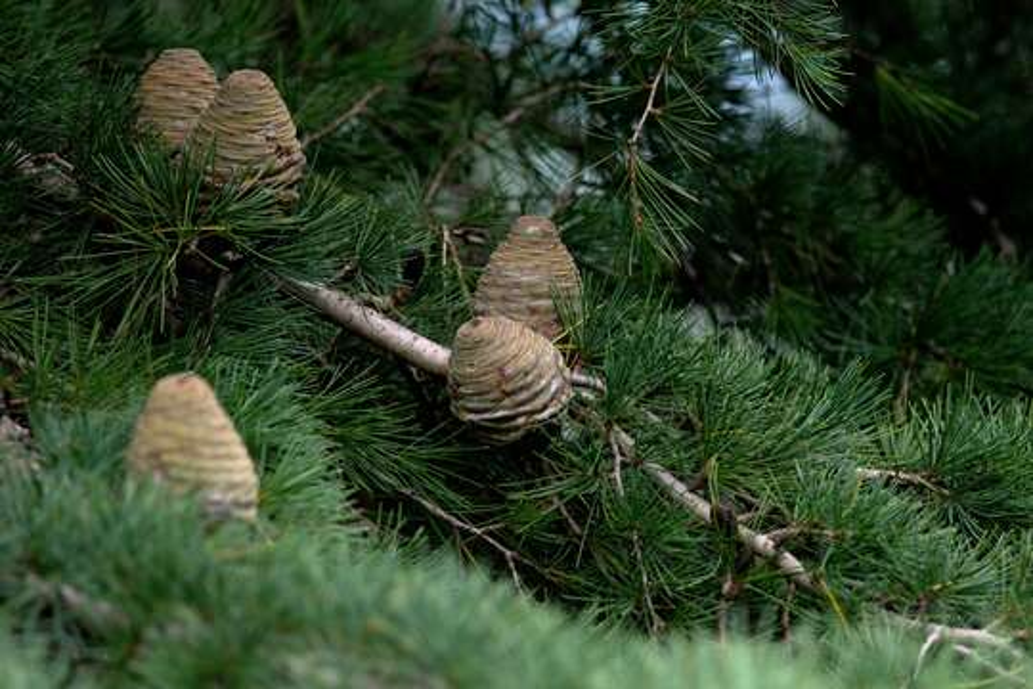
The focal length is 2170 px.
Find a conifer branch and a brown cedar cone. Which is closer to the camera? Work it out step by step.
Conifer branch: pixel (739, 529), depth ≈ 101.5 cm
Brown cedar cone: pixel (194, 446), depth ≈ 86.5 cm
Depths: 86.5 < 101.5
Closer: brown cedar cone
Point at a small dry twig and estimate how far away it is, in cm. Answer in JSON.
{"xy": [900, 479], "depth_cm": 107.4}
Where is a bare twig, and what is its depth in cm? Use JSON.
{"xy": [662, 477], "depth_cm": 103.7}
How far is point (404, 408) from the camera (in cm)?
109.0
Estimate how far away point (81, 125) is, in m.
1.08
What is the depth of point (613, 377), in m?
1.04
